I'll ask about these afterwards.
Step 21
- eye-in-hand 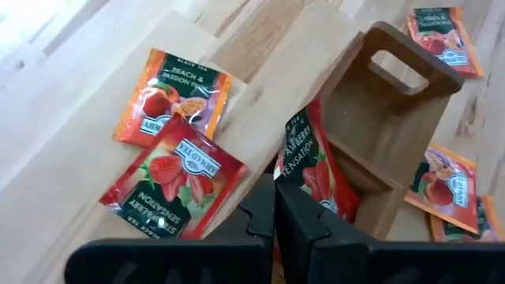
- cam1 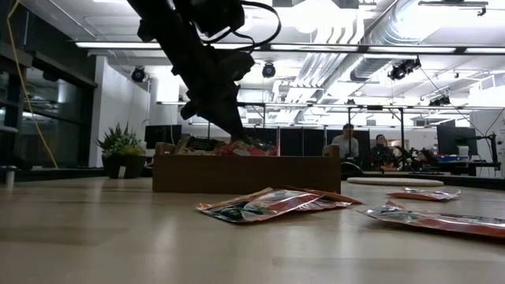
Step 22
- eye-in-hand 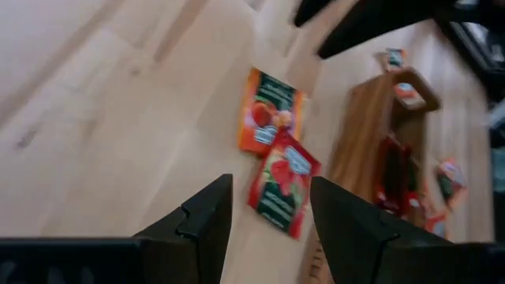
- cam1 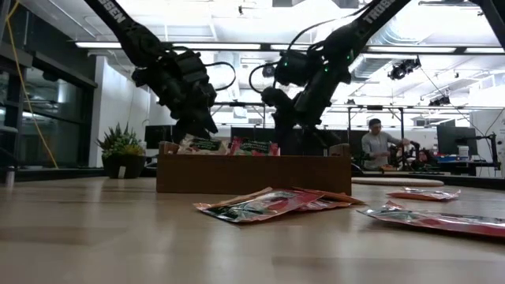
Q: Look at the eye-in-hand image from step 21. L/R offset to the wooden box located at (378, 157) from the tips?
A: Right by 81 millimeters.
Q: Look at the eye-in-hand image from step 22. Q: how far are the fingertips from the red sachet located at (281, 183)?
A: 107 millimeters.
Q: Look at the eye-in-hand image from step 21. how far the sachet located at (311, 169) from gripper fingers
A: 30 millimeters.
